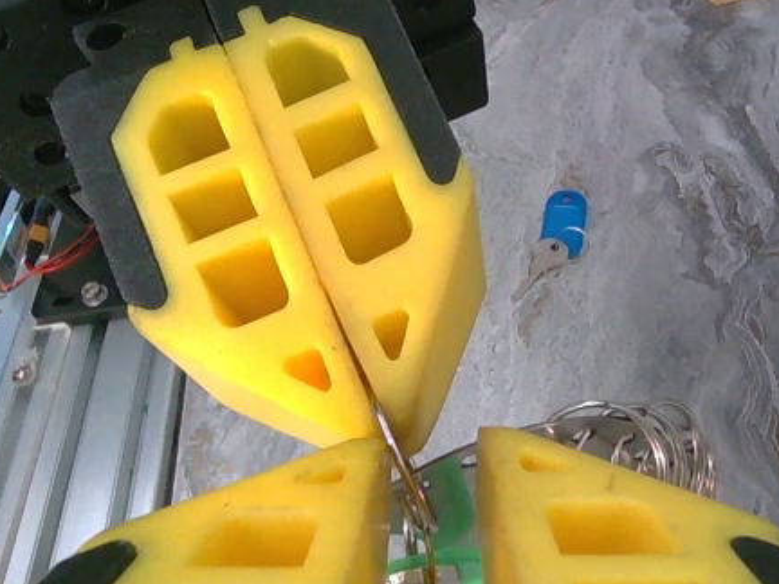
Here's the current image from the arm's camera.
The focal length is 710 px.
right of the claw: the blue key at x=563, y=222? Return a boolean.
True
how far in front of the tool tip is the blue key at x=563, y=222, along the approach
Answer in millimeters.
269 millimeters
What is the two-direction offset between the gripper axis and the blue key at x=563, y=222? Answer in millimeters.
74 millimeters to the right, 102 millimeters down
